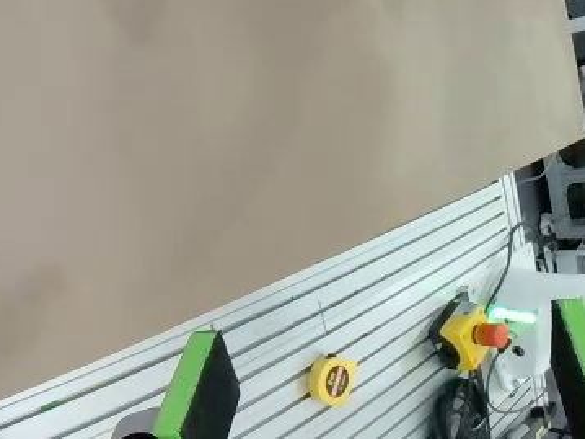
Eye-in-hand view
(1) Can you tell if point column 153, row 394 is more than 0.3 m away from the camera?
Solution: yep
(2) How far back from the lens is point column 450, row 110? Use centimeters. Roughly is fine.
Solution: I'd say 68 cm.
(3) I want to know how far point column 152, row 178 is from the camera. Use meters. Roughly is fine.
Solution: It's 0.42 m away.
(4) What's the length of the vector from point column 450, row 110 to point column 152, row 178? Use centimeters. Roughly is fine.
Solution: I get 40 cm.
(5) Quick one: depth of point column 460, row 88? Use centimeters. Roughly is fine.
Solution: It's roughly 69 cm from the lens.
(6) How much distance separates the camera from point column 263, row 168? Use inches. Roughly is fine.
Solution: 19 in from the camera.
